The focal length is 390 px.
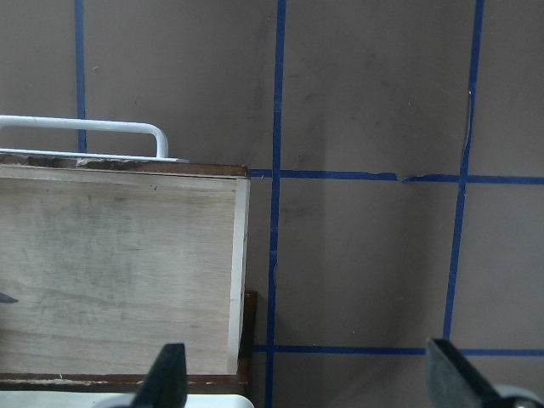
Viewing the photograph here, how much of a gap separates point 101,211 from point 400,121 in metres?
0.357

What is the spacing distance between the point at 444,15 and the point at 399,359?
0.440 meters

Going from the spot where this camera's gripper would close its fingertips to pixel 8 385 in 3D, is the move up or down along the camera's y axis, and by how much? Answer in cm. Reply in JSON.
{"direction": "down", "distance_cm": 8.5}

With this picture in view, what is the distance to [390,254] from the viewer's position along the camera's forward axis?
0.511m

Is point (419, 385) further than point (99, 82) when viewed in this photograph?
Yes

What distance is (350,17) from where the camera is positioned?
46.6cm

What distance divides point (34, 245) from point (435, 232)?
46.0 cm

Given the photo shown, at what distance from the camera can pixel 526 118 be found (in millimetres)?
483

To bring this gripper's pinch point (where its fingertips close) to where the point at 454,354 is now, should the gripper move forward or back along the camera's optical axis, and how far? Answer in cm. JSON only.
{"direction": "back", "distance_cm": 3.3}

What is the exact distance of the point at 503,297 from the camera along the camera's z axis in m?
0.519

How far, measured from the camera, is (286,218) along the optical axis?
1.653 ft

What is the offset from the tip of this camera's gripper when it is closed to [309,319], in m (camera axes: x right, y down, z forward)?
(0.037, 0.093, 0.364)

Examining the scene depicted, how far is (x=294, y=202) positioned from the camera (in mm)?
501

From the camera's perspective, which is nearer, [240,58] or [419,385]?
[240,58]

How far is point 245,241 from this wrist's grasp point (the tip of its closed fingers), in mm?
204

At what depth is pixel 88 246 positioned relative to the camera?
39.1 cm

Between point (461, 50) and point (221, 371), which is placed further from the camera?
point (461, 50)

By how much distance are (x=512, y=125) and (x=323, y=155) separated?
235mm

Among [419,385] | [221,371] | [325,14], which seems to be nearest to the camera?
[221,371]

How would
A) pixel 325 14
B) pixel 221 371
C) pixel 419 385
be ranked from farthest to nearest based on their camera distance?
pixel 419 385 > pixel 325 14 > pixel 221 371

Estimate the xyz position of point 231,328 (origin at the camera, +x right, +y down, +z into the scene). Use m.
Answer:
(-0.037, 0.109, 0.349)

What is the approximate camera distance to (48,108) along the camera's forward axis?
484mm

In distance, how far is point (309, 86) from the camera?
0.479 meters

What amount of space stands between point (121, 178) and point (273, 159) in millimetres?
200

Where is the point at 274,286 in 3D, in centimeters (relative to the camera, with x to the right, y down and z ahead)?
(0.2, 10.6, 51.8)

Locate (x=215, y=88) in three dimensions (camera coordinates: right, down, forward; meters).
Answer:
(-0.070, -0.142, 0.480)

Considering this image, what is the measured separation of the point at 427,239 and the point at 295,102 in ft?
0.796
